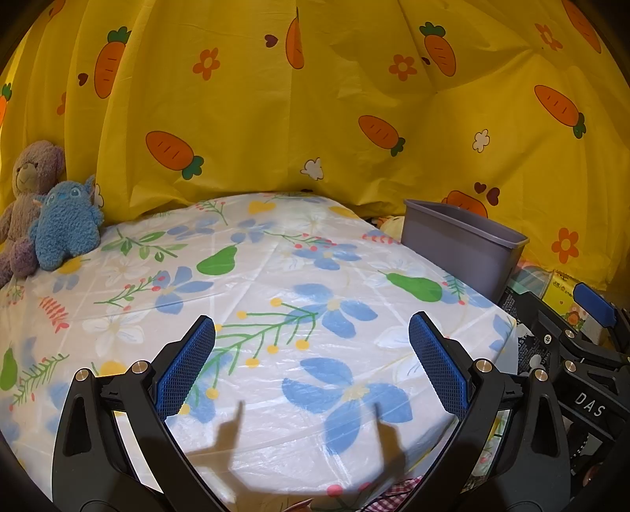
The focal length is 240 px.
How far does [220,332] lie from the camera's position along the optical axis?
22.3 cm

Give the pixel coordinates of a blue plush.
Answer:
(65,228)

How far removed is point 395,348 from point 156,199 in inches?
21.45

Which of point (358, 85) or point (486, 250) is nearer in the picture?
point (486, 250)

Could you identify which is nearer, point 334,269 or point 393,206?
point 334,269

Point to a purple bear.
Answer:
[28, 197]

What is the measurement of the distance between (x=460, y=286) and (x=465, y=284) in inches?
0.58

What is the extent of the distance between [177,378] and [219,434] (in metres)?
0.110

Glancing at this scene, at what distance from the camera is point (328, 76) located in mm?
507

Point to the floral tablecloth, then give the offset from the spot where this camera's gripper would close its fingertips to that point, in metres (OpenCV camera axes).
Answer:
[276,275], offset (-0.048, -0.002, 0.191)

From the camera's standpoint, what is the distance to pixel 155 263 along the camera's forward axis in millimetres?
328

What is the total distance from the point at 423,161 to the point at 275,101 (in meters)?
0.489

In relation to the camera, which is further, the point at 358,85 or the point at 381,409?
the point at 358,85

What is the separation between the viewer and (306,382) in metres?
0.183

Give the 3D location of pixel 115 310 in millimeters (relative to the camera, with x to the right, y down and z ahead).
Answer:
(-251, 75, 223)

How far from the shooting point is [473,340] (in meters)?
0.218

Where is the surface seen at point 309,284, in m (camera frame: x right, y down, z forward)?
(-0.003, 0.043, 0.310)

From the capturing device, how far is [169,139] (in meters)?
0.449

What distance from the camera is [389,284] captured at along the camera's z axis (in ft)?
1.035

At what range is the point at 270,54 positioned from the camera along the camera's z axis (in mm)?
359
